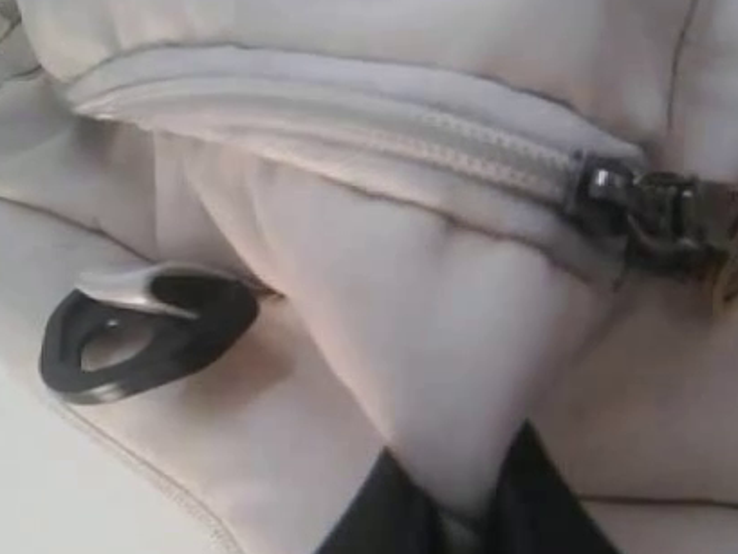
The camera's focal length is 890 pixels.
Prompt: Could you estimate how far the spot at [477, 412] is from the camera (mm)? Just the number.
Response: 111

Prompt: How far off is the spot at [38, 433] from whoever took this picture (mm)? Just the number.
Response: 448

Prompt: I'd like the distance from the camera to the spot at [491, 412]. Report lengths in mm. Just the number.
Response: 111

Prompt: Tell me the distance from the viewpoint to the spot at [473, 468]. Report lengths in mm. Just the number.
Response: 100

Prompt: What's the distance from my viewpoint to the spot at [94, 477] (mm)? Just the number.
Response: 432

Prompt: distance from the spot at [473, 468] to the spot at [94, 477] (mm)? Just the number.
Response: 366

